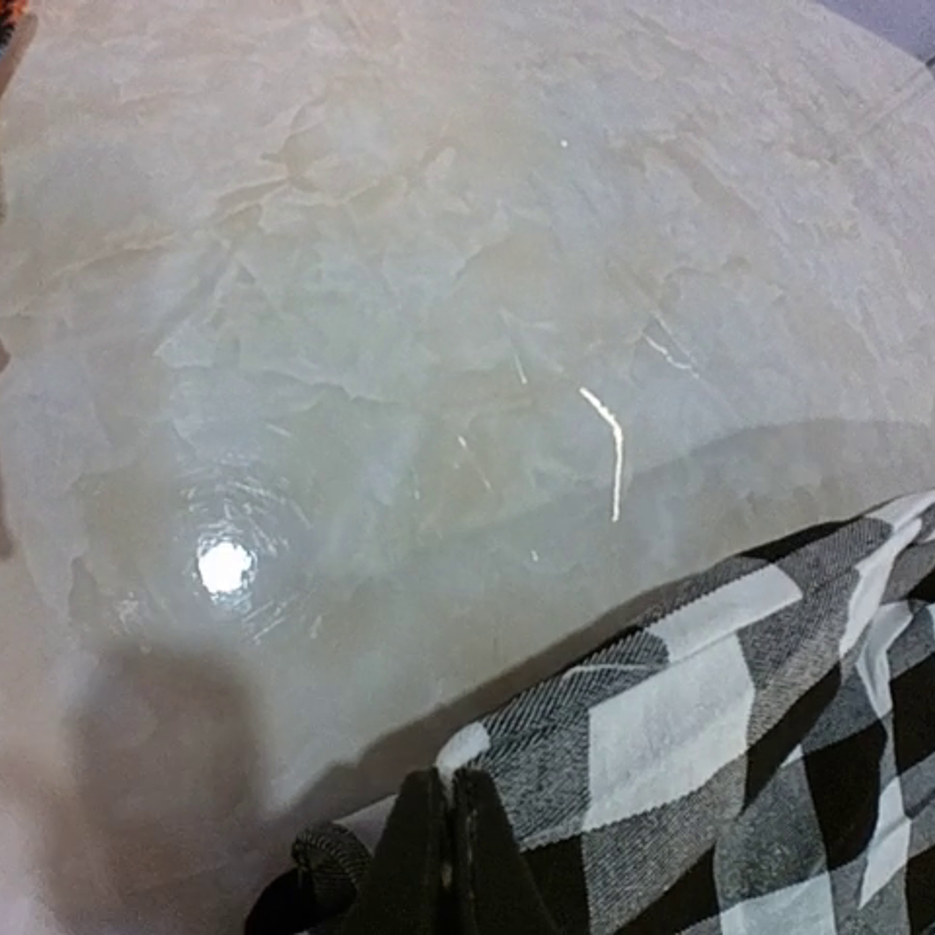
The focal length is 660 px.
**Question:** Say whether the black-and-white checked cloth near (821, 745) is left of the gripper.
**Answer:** No.

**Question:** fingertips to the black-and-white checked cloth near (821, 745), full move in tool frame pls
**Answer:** Right by 11.6 centimetres, down by 6.6 centimetres and forward by 5.6 centimetres.

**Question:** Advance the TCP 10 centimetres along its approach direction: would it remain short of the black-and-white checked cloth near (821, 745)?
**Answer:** No.

